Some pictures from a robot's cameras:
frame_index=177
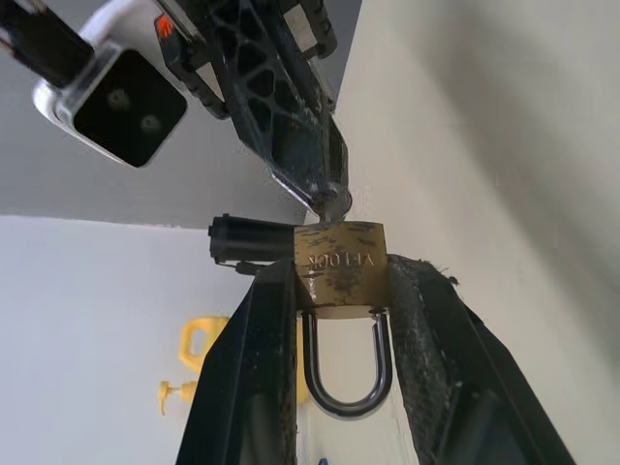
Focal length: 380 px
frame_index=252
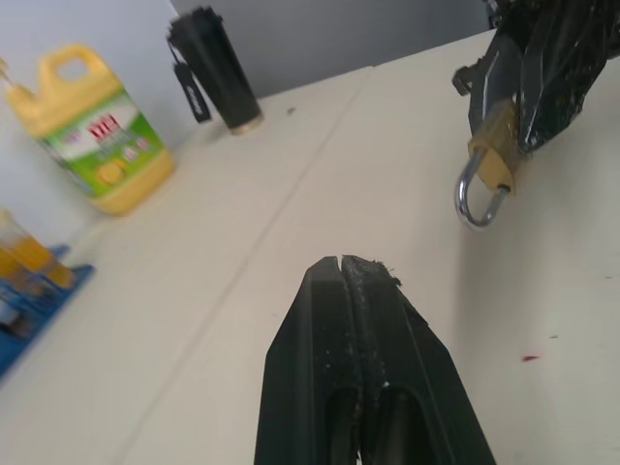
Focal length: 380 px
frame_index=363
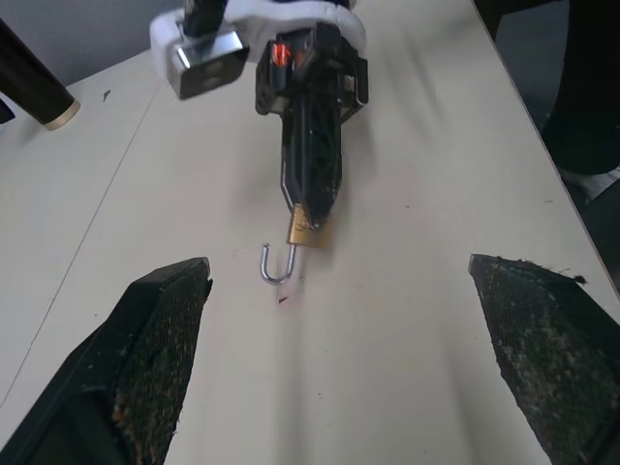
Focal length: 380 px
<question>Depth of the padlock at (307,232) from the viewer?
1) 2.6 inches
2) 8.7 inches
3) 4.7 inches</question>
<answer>2</answer>
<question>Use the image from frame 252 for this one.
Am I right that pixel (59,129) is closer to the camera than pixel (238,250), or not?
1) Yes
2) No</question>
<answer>2</answer>
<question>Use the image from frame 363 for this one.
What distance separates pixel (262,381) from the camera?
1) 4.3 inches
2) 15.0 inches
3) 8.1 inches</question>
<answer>3</answer>
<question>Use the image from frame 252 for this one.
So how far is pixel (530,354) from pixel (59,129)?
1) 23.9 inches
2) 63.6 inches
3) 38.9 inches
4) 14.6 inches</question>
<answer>1</answer>
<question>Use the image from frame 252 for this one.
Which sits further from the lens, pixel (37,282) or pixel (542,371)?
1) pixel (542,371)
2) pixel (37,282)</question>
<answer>2</answer>
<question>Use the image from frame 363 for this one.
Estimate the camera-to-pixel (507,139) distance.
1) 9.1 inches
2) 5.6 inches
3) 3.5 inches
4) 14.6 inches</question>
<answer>1</answer>
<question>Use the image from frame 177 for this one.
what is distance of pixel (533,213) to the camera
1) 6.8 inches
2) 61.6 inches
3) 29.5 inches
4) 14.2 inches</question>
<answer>1</answer>
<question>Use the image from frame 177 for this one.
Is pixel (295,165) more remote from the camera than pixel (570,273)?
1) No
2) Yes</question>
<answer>1</answer>
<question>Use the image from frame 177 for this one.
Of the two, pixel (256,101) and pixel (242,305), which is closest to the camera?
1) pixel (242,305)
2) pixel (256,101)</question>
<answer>1</answer>
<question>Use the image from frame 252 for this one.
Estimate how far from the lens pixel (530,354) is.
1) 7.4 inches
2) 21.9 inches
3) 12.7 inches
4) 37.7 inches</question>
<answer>1</answer>
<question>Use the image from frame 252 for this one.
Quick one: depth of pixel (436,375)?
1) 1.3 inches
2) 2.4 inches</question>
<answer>2</answer>
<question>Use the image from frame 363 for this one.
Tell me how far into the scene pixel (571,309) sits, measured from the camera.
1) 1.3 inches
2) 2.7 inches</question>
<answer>2</answer>
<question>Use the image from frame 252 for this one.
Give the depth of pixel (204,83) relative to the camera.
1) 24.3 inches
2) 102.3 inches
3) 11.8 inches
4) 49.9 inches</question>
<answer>1</answer>
